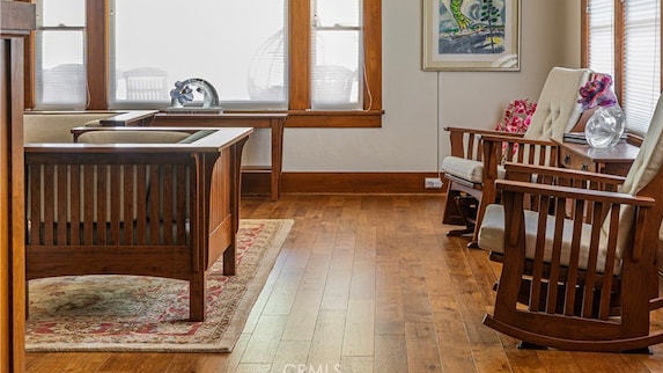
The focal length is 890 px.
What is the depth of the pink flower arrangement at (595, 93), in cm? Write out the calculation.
Opposite edges: (577, 100), (617, 100)
True size ≈ 22.5 cm
Size in the image = 617 - 577 = 40 px
Distance = focal length · true size / size in the image = 890 · 22.5 / 40 = 500.6 cm
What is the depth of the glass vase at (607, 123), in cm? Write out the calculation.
Opposite edges: (604, 106), (604, 148)
True size ≈ 22.1 cm
Size in the image = 148 - 106 = 42 px
Distance = focal length · true size / size in the image = 890 · 22.1 / 42 = 468.3 cm
